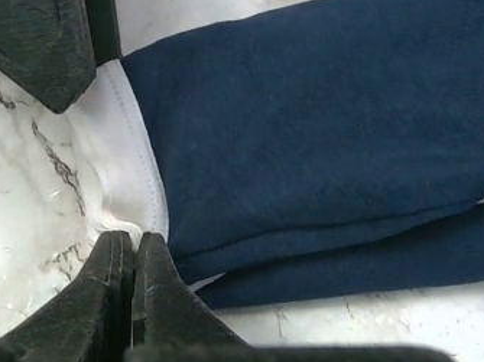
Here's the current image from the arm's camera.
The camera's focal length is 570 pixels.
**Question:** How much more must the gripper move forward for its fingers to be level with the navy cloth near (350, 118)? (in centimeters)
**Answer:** 2.2

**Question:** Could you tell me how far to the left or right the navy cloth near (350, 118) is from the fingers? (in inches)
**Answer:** right: 2.1

